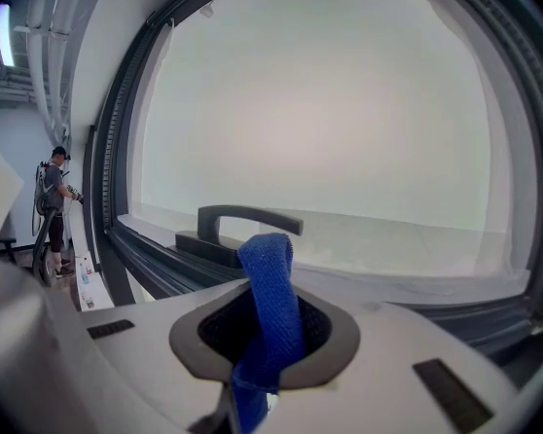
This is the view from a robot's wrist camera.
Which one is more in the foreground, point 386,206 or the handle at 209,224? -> point 386,206
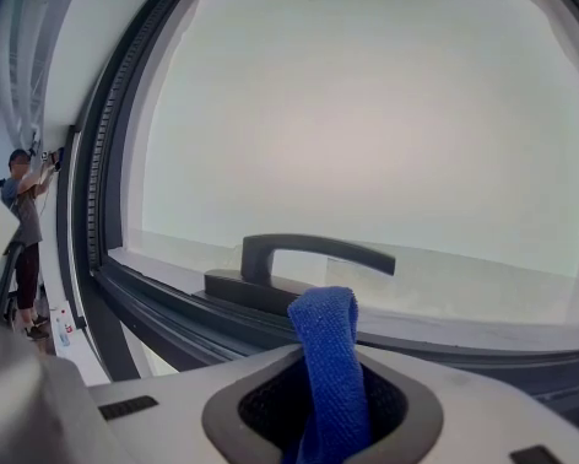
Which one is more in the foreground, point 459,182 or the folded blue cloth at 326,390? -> the folded blue cloth at 326,390
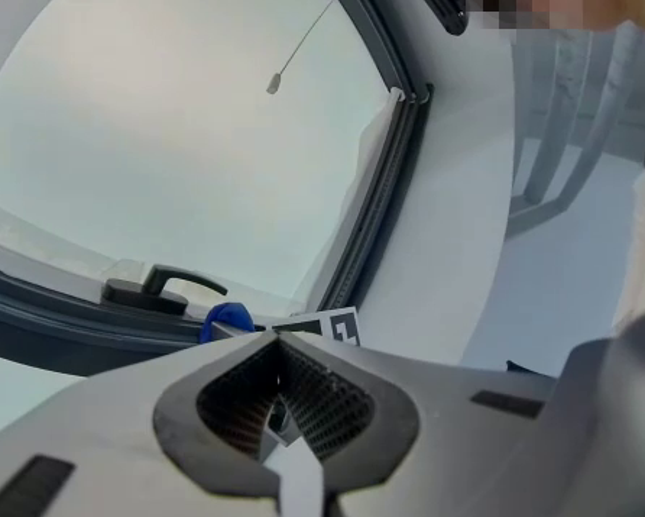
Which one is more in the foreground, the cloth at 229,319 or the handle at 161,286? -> the handle
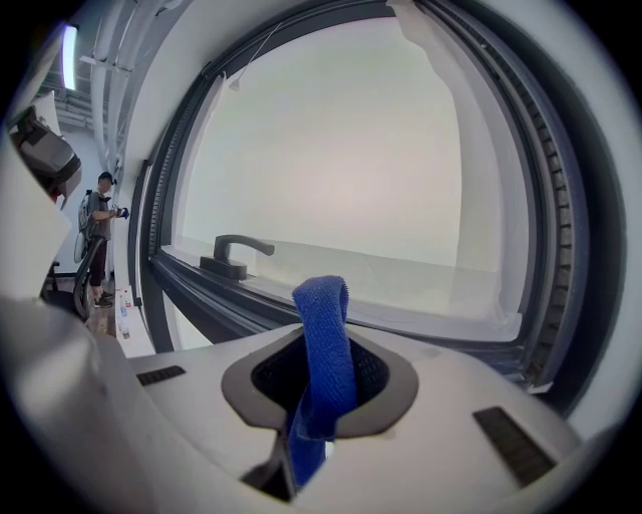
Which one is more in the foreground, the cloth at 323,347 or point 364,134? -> the cloth at 323,347
